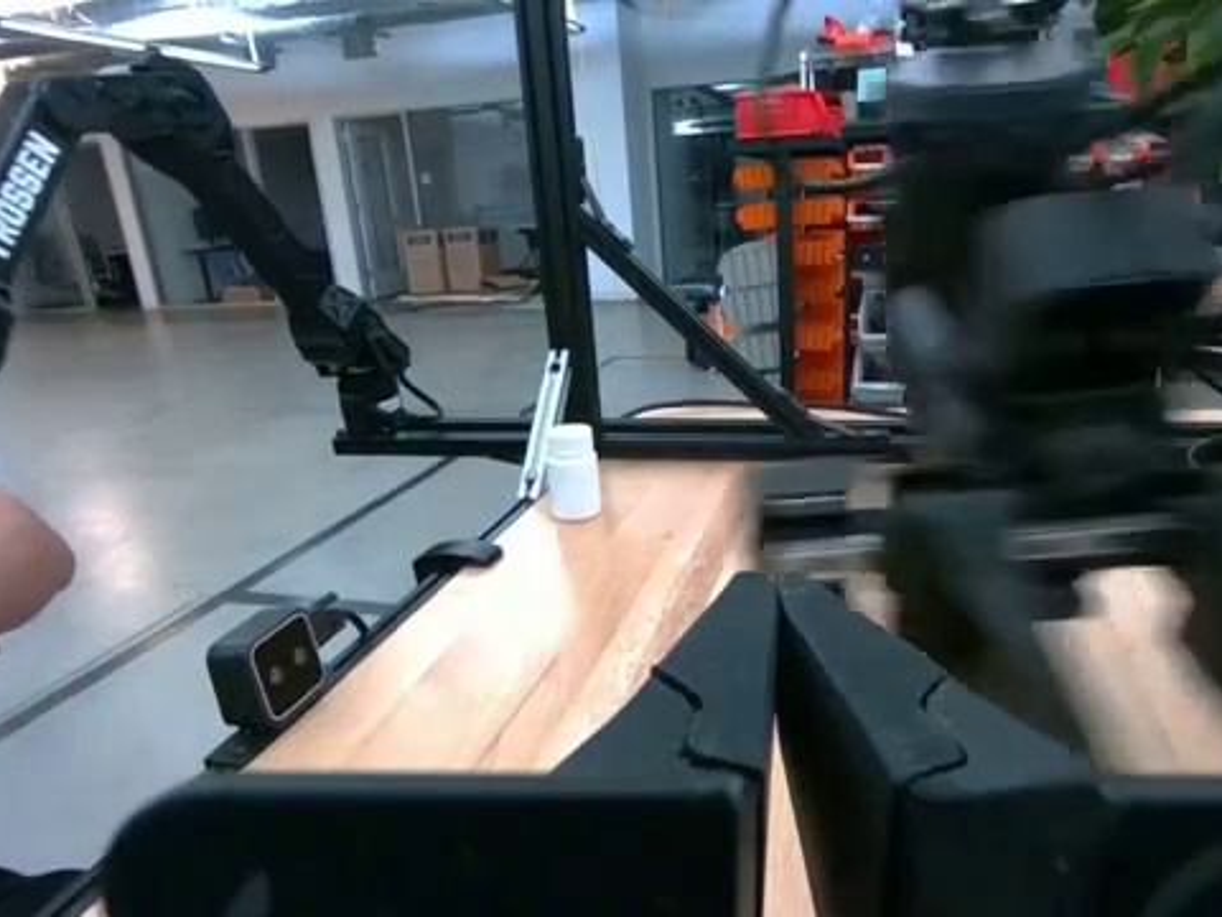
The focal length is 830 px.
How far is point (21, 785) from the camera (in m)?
1.62
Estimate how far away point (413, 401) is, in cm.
89.1
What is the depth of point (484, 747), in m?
0.39
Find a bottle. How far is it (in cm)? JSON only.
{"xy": [571, 457], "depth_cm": 63.2}
